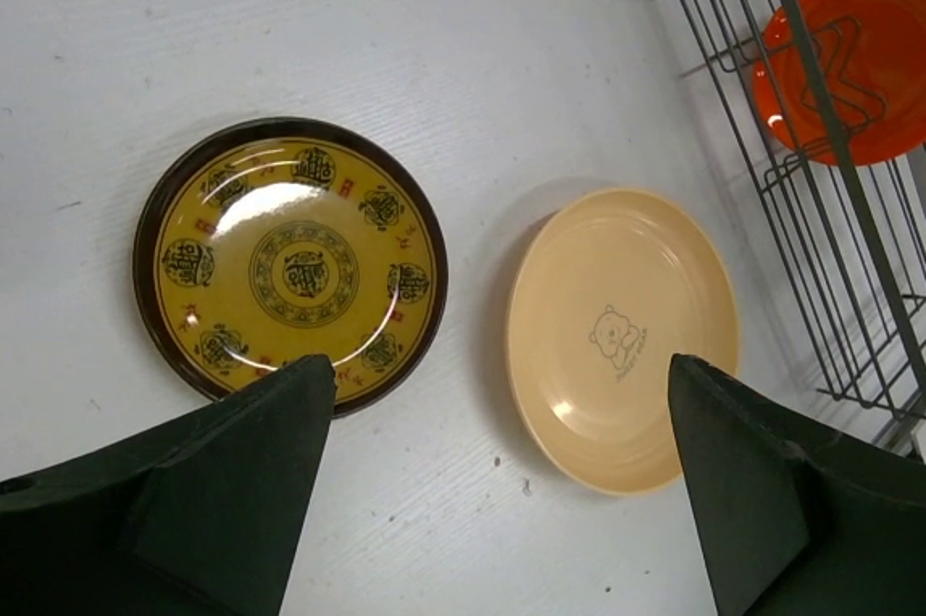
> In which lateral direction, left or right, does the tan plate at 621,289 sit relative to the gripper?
Right
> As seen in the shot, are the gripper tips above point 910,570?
Yes
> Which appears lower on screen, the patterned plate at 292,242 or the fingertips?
The fingertips
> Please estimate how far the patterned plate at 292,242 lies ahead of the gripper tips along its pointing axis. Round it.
Roughly 0.14 m
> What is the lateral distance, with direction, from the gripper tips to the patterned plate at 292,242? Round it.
Left by 0.11 m
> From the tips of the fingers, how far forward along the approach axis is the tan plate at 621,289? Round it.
Roughly 0.20 m
